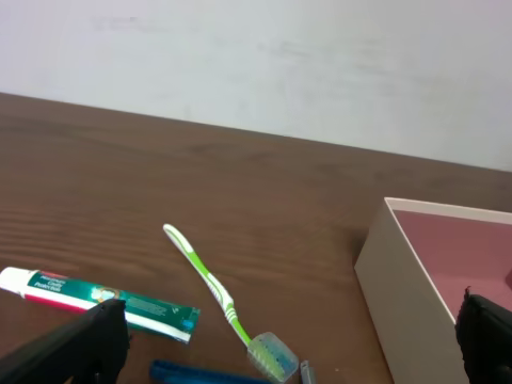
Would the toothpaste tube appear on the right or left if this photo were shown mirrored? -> right
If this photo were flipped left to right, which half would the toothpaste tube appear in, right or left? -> right
